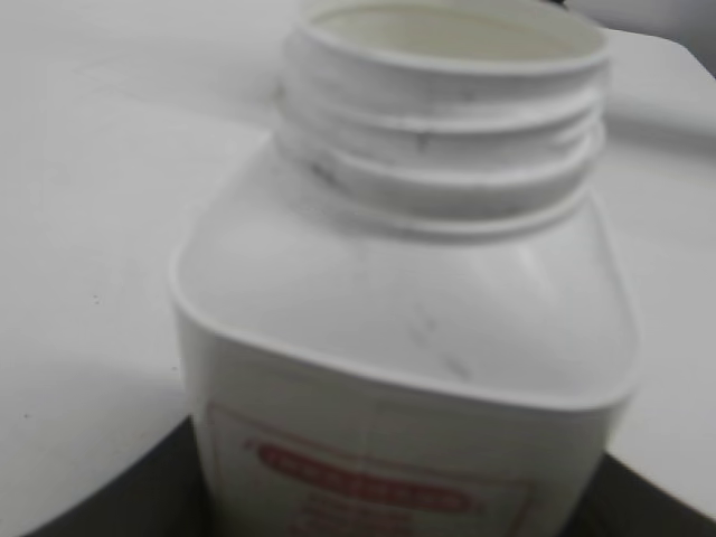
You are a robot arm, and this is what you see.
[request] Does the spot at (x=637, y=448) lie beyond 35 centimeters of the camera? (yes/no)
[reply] No.
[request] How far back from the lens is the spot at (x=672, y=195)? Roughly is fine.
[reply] The distance from the camera to the spot at (x=672, y=195) comes out to 28 centimeters.
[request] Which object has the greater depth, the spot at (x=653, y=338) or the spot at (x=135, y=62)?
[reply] In this photo, of the spot at (x=653, y=338) and the spot at (x=135, y=62), the more distant one is the spot at (x=135, y=62).
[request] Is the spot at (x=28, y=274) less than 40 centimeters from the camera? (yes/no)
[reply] Yes.
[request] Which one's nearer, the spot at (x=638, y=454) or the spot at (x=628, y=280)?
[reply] Of the spot at (x=638, y=454) and the spot at (x=628, y=280), nearest the camera position is the spot at (x=638, y=454).
